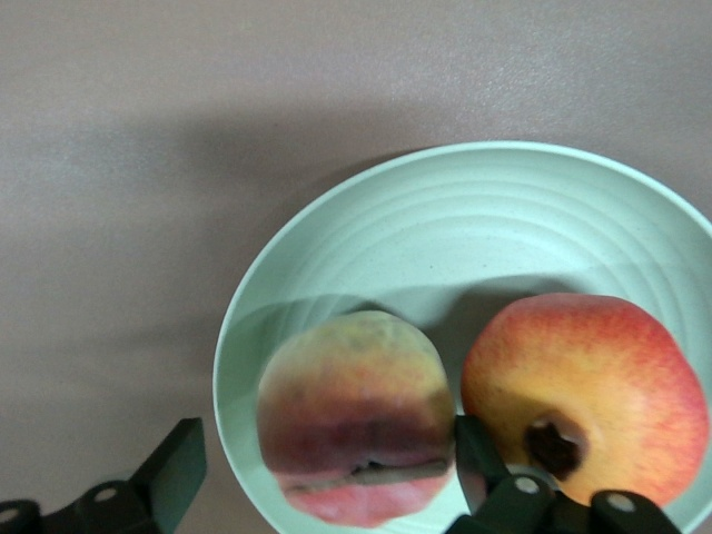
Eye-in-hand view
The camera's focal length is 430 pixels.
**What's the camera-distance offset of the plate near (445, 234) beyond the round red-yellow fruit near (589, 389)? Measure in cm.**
5.4 cm

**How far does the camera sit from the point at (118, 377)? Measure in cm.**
21.6 cm

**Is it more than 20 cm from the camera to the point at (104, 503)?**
Nope

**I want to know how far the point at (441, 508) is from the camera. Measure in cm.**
22.4 cm

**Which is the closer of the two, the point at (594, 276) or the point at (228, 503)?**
The point at (594, 276)

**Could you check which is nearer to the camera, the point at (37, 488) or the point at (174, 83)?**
The point at (174, 83)

